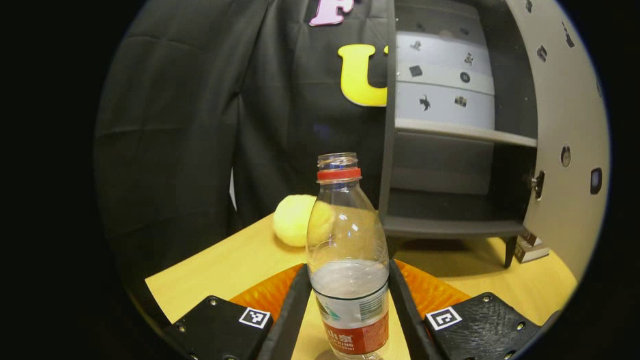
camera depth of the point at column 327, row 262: 12.9 cm
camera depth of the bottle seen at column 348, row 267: 12.5 cm
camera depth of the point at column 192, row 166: 93.3 cm
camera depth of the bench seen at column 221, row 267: 45.9 cm
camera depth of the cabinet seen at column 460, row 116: 57.2 cm
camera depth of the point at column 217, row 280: 40.4 cm
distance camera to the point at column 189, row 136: 88.4 cm
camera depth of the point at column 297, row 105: 94.4 cm
